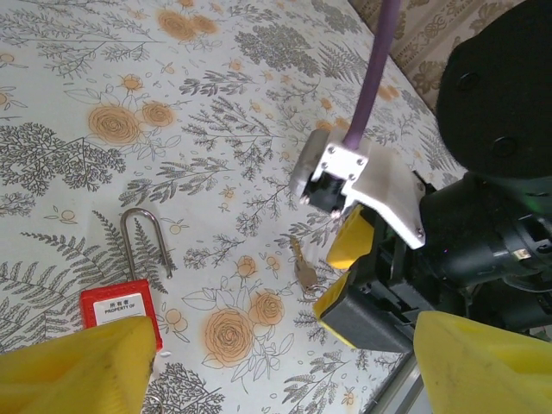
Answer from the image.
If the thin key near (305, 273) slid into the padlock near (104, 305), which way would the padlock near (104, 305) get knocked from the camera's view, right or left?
left
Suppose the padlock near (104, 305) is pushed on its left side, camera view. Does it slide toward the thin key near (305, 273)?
yes
